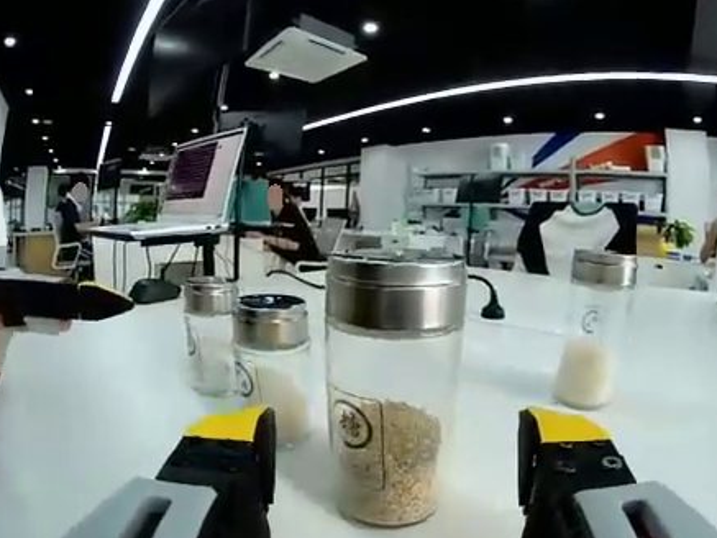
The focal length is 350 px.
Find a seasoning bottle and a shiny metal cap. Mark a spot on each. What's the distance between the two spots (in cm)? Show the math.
Seasoning bottle: at (274, 371), depth ≈ 16.9 cm
Shiny metal cap: at (409, 291), depth ≈ 11.0 cm
Difference in the image plane ≈ 8.5 cm
Depth difference = 16.9 - 11.0 = 5.9 cm
Total distance = √(difference in the image plane² + depth difference²) = √(8.5² + 5.9²) = 10.3 cm
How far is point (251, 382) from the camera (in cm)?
16.8
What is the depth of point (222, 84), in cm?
79.9
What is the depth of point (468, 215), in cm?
383.8
